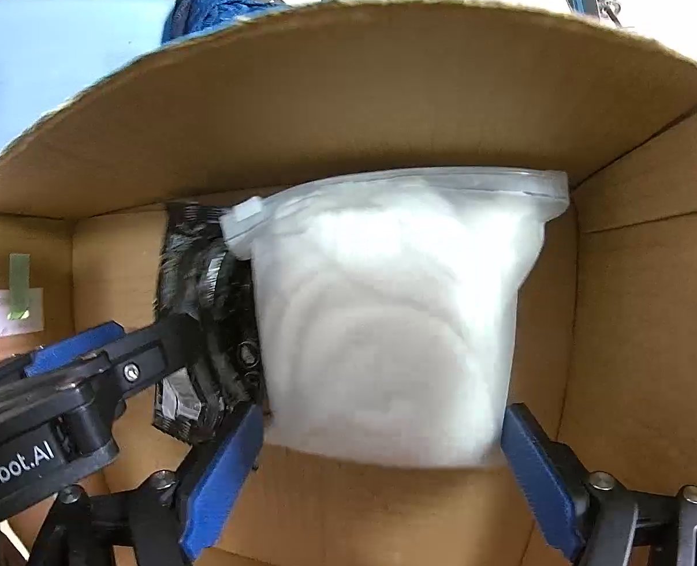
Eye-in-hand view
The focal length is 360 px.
**am i right that the cardboard box at [642, 295] is further from camera than the black packet at [198, 289]
Return a boolean.**
False

**Which one's further back, pixel [554, 203] or pixel [333, 96]?**
pixel [554, 203]

**Is pixel [371, 502] in front of the white zip bag at [395, 317], as seen from the camera? Return a boolean.**
False

**Taking depth into account, what's the distance between the cardboard box at [642, 295] and the black packet at [198, 289], in cm? Just the number.**
17.8

